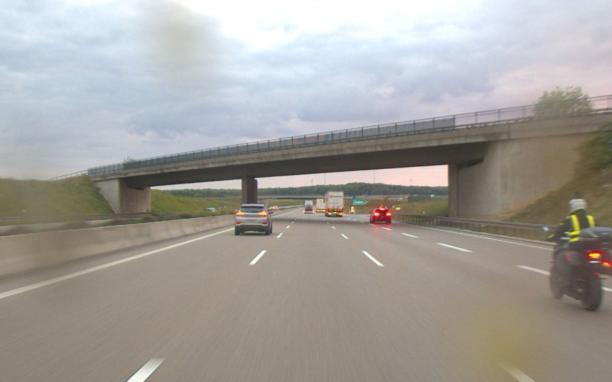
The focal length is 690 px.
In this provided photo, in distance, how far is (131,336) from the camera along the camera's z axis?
7949 mm

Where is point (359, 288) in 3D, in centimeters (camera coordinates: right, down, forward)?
(100, 173, 1283)

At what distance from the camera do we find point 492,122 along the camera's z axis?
55491 millimetres

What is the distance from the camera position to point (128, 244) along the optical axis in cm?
2439

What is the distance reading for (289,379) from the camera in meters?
6.06

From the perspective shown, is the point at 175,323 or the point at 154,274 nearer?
the point at 175,323

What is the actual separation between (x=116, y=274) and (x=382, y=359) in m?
9.69

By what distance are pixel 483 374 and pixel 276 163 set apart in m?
73.6

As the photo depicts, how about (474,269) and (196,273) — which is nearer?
(196,273)

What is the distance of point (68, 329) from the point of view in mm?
8351

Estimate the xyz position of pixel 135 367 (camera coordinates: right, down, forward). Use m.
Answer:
(-1.57, 1.55, 6.42)

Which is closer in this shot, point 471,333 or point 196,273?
point 471,333

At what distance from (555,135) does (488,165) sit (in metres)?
8.02

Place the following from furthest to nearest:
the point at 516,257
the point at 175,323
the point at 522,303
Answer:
the point at 516,257
the point at 522,303
the point at 175,323

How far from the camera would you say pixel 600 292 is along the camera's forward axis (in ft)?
31.9

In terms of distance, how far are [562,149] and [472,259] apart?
30.6 m

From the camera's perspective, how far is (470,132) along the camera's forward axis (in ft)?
175

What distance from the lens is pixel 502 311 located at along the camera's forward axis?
9959 mm

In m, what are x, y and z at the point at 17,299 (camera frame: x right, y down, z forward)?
(-4.55, 1.64, 11.04)

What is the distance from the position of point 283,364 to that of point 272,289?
588 cm

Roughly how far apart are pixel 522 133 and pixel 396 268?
35.7 m

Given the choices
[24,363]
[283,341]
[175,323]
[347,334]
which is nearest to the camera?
[24,363]

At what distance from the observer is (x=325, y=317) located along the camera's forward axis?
9341mm
